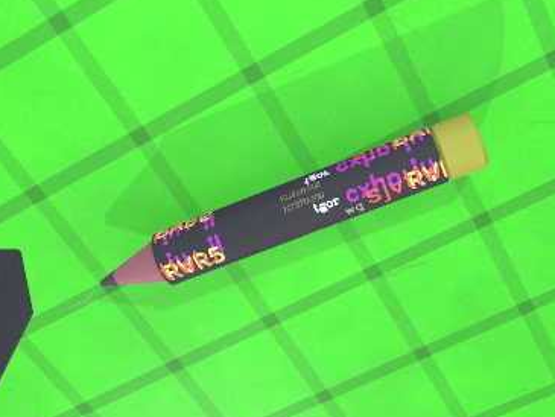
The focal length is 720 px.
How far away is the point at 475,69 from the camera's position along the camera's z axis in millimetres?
198

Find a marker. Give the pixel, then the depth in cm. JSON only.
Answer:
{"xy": [307, 204], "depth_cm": 20.0}

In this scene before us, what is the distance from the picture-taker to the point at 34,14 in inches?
7.50

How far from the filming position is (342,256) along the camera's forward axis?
22.6 centimetres

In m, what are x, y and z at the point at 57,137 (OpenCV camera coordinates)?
(-0.063, -0.020, 0.207)

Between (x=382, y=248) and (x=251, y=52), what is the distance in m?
0.074

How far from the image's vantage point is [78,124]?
0.205 meters

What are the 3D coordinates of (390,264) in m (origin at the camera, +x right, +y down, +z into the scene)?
(0.035, 0.017, 0.228)

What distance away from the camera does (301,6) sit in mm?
190

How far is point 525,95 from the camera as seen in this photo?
202 mm

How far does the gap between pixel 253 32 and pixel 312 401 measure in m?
0.131

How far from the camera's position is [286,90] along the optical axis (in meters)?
0.201

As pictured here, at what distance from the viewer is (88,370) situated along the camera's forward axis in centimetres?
24.7

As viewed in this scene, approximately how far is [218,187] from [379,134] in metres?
0.050
